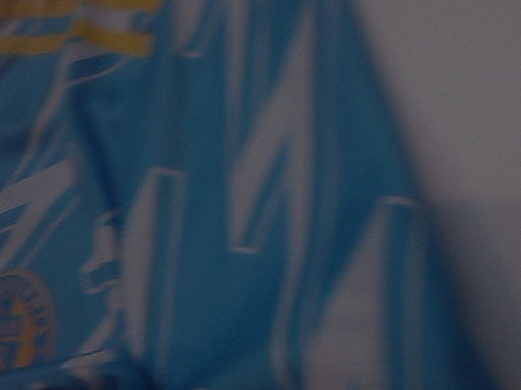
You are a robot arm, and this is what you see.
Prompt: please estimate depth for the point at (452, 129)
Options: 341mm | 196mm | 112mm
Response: 196mm

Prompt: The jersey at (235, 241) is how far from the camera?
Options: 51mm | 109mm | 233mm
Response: 233mm

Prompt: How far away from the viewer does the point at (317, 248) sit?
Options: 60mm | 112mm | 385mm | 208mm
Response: 208mm

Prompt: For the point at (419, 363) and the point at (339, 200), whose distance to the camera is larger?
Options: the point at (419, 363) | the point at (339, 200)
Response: the point at (339, 200)

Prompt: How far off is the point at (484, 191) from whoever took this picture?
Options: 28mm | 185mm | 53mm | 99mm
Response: 185mm

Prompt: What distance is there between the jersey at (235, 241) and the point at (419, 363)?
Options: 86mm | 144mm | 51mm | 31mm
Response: 86mm

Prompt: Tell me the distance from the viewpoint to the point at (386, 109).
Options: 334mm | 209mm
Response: 209mm

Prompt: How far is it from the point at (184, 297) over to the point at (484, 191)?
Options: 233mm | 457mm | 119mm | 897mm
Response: 119mm

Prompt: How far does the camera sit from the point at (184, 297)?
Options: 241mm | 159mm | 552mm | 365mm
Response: 241mm

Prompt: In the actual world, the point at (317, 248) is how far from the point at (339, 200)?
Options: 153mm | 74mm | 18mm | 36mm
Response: 18mm

